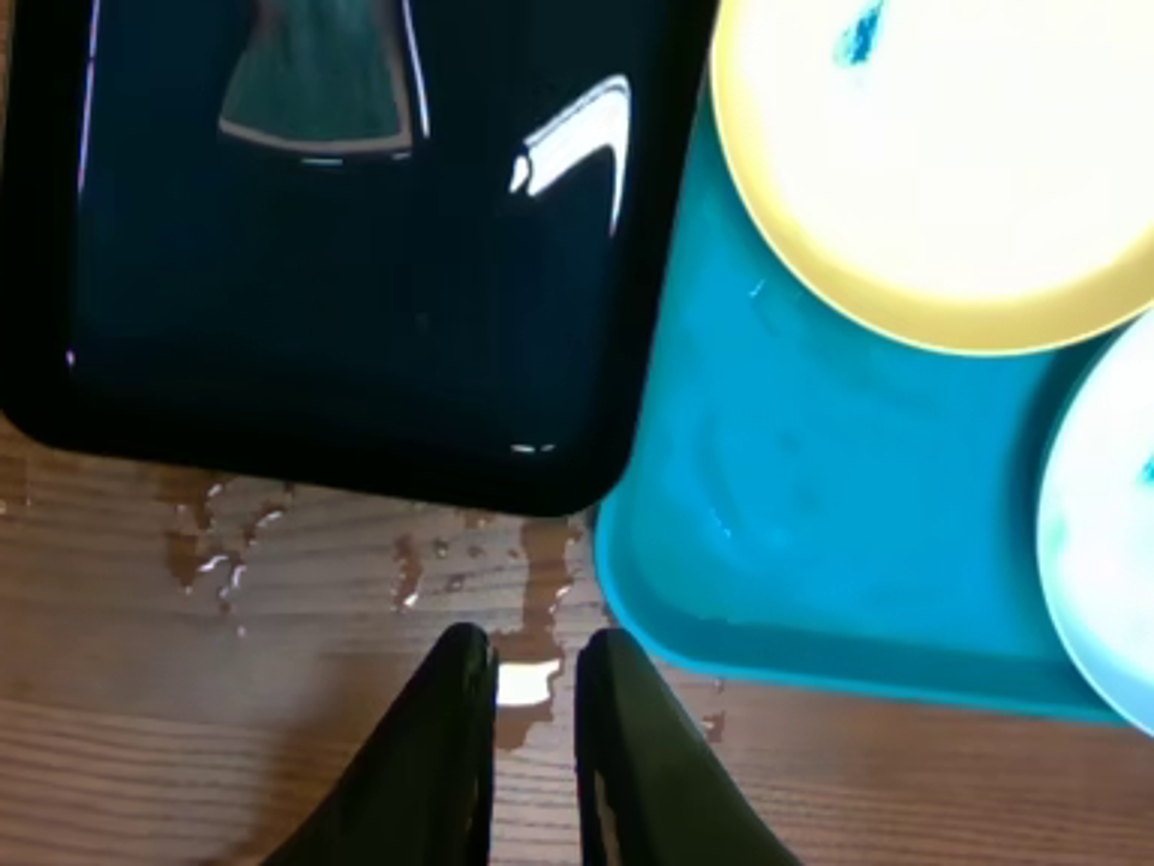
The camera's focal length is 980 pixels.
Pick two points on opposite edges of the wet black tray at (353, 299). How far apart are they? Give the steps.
True span ≈ 19.0 cm
Edge pixels: (8, 86), (683, 153)
Span in the image = √((683 - 8)² + (153 - 86)²) = 678 px
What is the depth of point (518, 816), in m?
0.357
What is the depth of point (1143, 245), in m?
0.320
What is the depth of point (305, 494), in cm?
32.8
